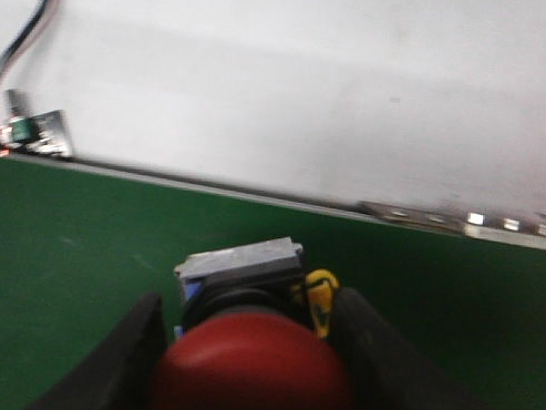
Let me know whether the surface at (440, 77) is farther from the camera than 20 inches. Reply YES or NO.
NO
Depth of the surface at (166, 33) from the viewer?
~11.0 inches
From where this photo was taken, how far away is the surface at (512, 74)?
~11.2 inches
